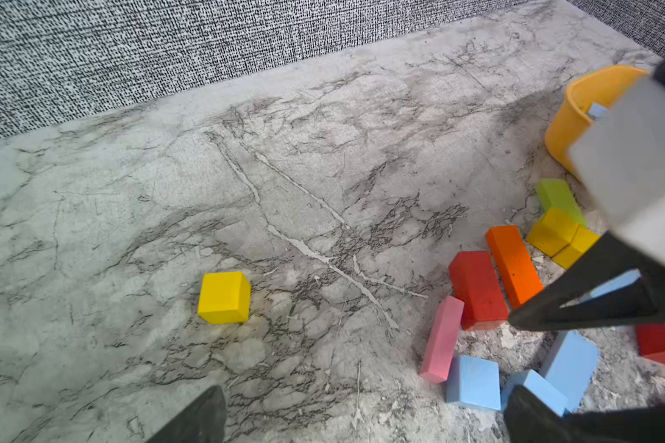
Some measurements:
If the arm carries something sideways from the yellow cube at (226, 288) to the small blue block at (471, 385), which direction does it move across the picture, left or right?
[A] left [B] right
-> [B]
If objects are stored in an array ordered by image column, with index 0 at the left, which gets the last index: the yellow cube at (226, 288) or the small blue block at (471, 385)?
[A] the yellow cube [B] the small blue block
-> [B]
